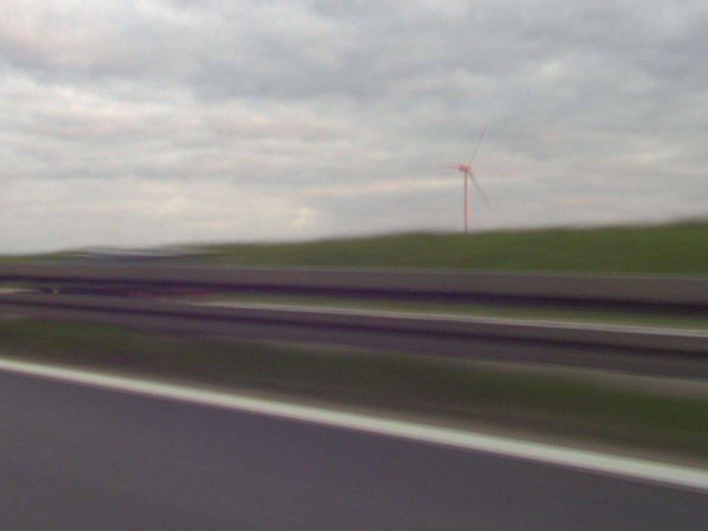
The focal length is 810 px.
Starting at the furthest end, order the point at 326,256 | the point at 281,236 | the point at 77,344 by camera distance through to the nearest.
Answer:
the point at 281,236
the point at 326,256
the point at 77,344

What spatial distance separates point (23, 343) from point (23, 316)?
1574 mm

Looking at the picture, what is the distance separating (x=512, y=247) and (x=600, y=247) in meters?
2.84

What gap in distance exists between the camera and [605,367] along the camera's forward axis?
6468mm

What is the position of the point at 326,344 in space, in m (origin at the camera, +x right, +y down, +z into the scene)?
(-0.29, 0.74, 7.80)

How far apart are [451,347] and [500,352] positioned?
0.43 m

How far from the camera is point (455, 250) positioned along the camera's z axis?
2831cm

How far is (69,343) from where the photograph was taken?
11000 millimetres

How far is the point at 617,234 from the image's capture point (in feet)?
86.3

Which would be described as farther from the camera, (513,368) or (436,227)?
(436,227)

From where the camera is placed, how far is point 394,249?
29.0m

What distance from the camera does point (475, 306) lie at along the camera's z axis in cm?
902

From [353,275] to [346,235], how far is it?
24134 millimetres

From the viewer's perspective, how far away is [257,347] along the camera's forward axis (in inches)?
354

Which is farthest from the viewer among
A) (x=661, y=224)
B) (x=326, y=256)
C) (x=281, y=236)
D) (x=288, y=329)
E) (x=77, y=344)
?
(x=281, y=236)

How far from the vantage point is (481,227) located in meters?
31.7

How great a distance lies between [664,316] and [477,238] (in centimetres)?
2209

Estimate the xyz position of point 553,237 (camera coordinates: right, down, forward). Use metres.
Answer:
(6.24, -0.90, 27.26)

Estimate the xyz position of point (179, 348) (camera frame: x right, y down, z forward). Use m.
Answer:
(-2.32, 1.08, 10.53)

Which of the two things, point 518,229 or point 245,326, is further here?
point 518,229

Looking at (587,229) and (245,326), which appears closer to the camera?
(245,326)

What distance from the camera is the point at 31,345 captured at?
10347mm

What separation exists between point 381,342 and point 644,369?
214cm
